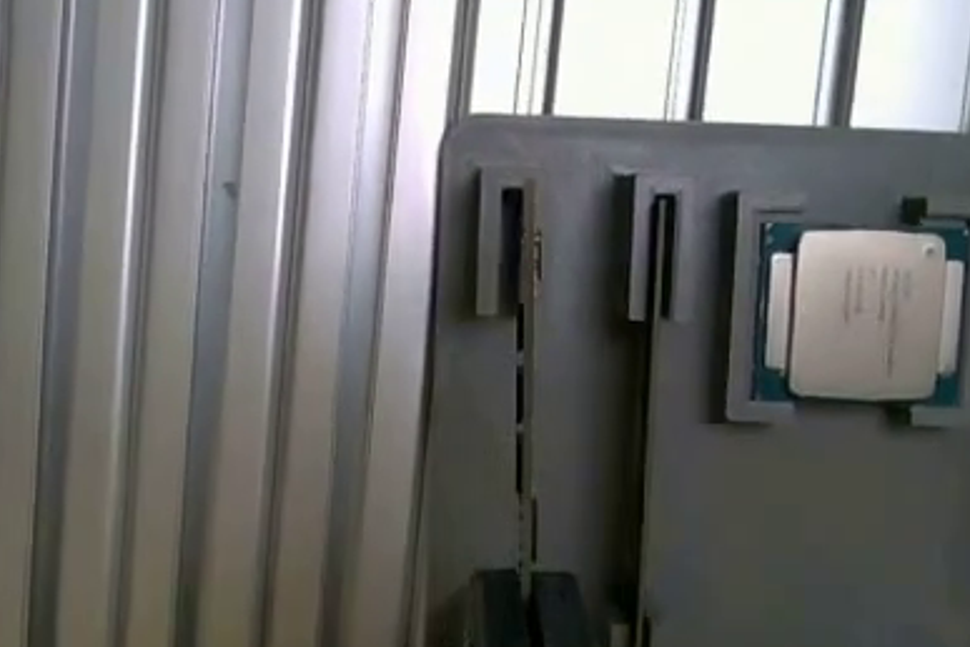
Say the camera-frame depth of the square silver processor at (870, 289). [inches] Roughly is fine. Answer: 10 inches
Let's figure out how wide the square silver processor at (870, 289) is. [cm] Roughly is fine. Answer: 4 centimetres
